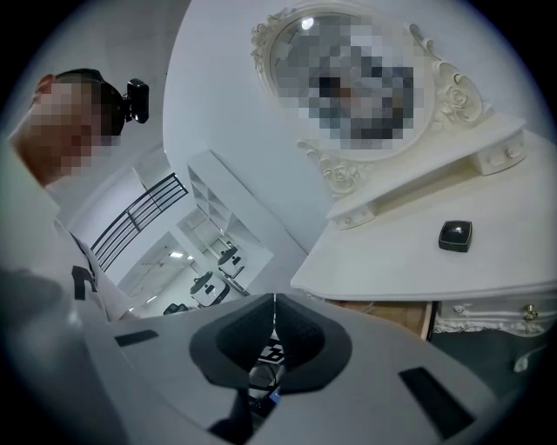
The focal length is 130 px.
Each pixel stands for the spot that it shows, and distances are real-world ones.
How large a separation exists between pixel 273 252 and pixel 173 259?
4.054 m

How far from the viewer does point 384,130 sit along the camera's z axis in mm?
300

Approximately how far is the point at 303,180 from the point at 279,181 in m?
0.181

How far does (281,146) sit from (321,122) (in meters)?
0.262

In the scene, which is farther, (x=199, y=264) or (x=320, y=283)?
(x=199, y=264)

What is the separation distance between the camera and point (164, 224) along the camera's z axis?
7.863 ft

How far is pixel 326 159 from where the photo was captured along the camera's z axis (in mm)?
488

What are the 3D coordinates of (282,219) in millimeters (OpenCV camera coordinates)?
(52, -77, 1117)

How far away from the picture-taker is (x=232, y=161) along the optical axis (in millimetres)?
989

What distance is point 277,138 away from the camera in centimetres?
61.2

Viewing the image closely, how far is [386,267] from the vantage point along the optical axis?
24.8 cm

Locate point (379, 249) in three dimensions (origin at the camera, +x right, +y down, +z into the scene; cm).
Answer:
(28.4, 5.9, 30.4)

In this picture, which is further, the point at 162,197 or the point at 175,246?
the point at 175,246

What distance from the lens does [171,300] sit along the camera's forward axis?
3.512m

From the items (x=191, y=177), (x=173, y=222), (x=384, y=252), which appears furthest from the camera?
(x=173, y=222)

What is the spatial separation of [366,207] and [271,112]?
60.3cm

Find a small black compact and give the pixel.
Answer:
(455, 234)

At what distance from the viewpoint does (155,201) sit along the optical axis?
2.516 m
